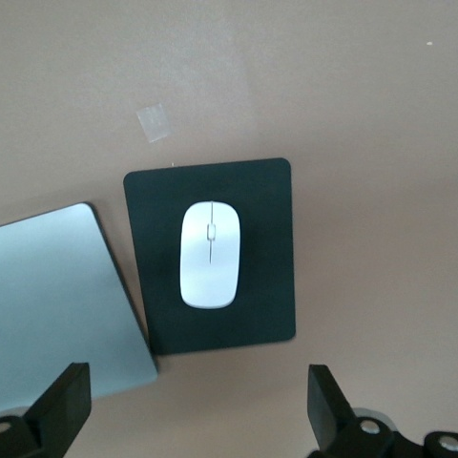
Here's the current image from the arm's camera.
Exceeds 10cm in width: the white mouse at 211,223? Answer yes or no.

No.

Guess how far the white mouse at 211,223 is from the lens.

36.4cm.

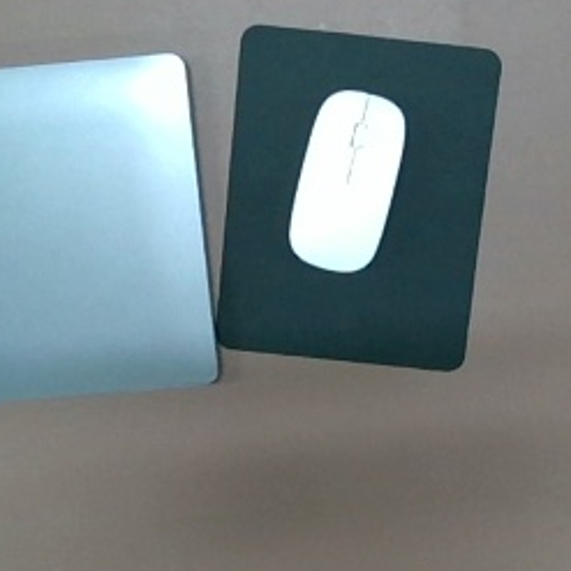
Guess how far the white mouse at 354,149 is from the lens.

56.0cm.

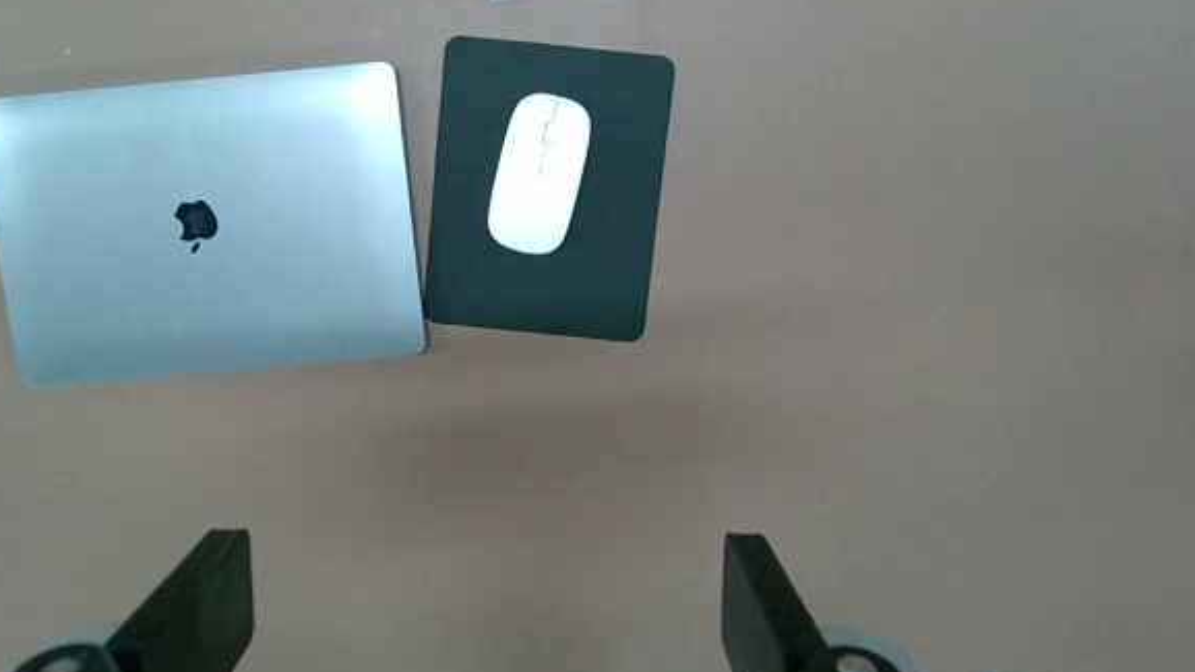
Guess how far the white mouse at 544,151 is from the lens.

56.7cm.

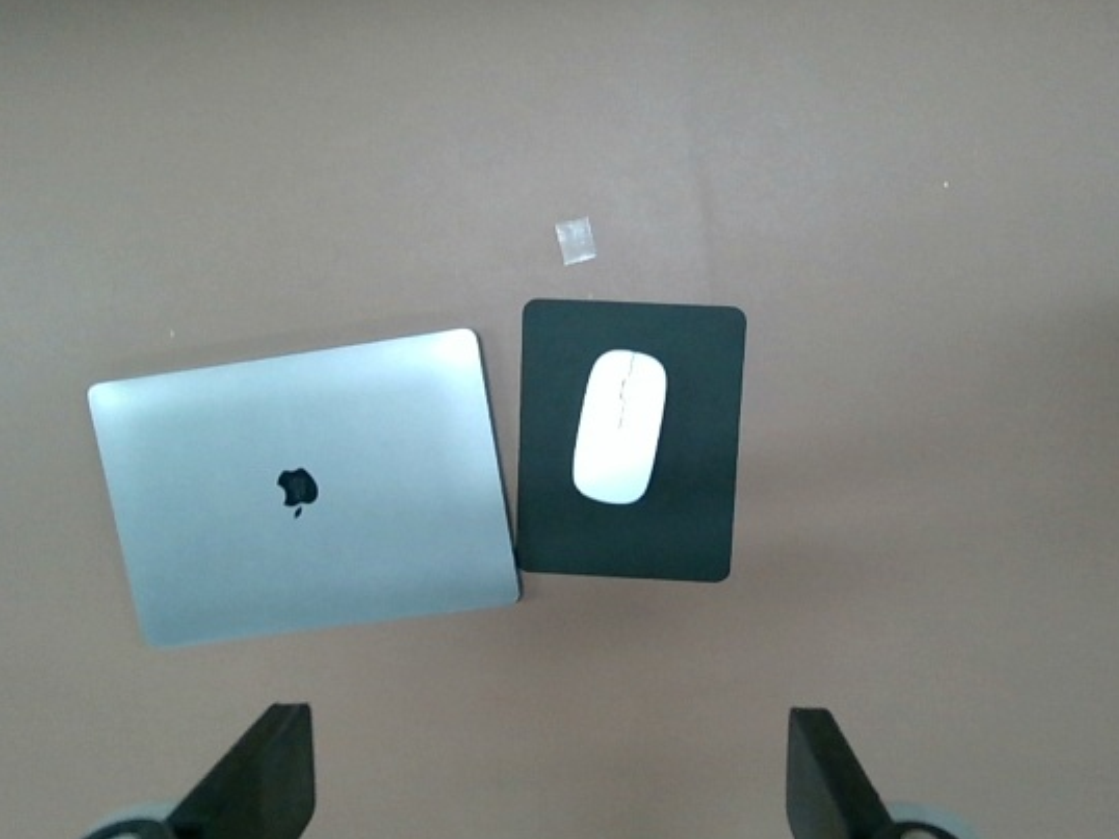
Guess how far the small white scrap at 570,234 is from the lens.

58.4cm.

